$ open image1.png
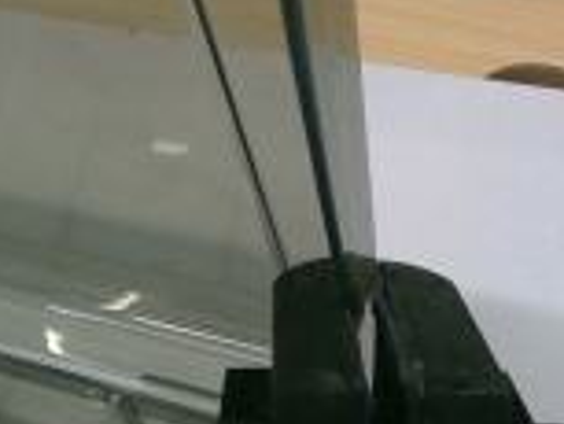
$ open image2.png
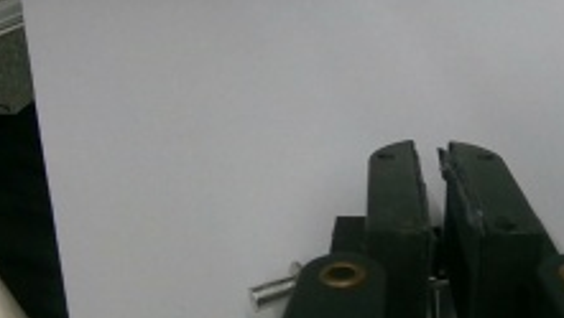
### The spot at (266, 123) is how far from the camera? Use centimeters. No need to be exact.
Approximately 14 cm

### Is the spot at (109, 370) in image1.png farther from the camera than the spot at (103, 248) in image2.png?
Yes

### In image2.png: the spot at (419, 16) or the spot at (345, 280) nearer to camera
The spot at (345, 280)

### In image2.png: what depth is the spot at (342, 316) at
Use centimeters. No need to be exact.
Approximately 6 cm

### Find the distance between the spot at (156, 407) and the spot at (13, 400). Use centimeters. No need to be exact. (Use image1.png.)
Approximately 6 cm

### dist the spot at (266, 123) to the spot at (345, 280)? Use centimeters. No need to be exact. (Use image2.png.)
Approximately 7 cm

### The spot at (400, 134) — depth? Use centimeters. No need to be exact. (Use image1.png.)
Approximately 25 cm

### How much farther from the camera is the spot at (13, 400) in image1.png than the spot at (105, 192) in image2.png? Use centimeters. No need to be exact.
6 cm

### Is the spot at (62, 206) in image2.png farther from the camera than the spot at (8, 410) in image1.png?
No

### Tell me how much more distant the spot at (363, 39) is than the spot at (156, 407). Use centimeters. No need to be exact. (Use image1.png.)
Approximately 17 cm

